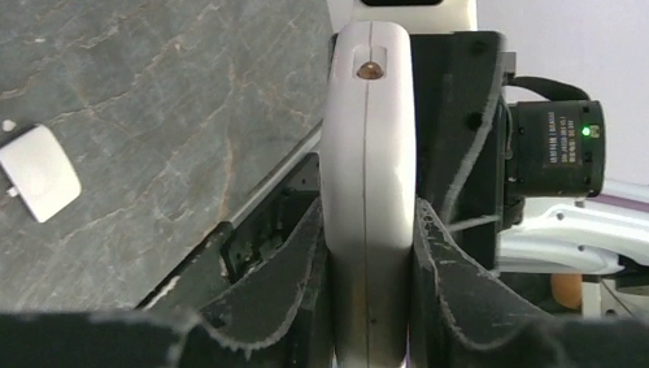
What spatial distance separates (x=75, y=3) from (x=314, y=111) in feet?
1.116

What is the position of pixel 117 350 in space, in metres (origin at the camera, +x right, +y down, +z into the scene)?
(-0.012, 0.010, 0.036)

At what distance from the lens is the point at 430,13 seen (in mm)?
250

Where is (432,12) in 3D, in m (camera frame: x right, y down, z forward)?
(0.050, -0.079, 0.250)

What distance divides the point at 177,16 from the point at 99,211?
0.554 ft

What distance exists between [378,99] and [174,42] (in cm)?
38.0

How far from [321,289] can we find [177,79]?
0.390 meters

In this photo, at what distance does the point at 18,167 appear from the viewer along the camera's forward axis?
1.077ft

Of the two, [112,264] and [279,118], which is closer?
[112,264]

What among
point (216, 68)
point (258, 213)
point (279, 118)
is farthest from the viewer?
point (279, 118)

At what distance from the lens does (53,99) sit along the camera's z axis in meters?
0.351

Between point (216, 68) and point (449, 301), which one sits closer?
point (449, 301)

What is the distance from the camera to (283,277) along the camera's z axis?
0.315 feet

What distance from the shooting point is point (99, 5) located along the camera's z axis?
380 millimetres

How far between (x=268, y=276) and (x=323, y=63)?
0.620 meters

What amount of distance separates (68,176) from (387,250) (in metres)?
0.302

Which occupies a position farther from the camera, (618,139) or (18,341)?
(618,139)

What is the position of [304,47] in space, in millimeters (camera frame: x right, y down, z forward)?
(-22, -159, 648)

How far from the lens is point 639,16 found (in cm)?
63.0

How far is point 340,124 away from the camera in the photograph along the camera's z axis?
0.328 ft

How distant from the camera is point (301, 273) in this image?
0.098 metres

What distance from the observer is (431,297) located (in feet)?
0.278

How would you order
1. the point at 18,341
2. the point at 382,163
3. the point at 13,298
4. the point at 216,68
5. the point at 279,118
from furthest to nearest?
the point at 279,118 > the point at 216,68 > the point at 13,298 > the point at 382,163 > the point at 18,341
